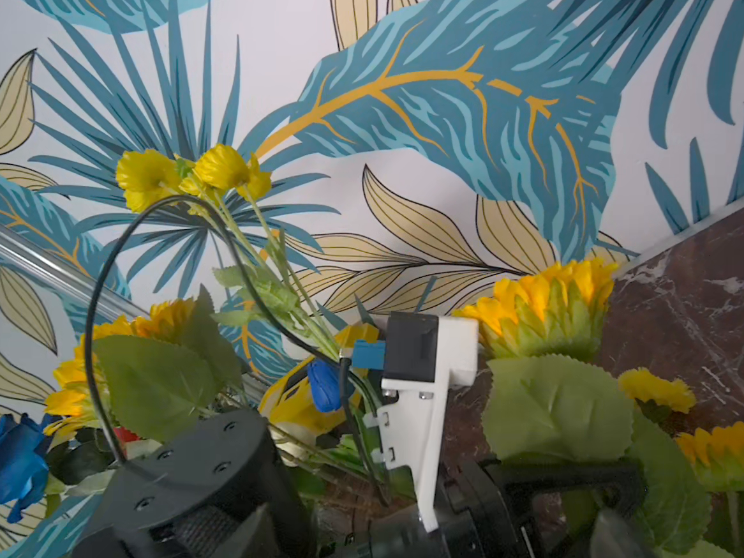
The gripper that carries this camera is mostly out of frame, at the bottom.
L/R of the sunflower at 739,455 w.r.t. gripper ... Right
tool tip to the sunflower at 739,455 along axis ... 18 centimeters
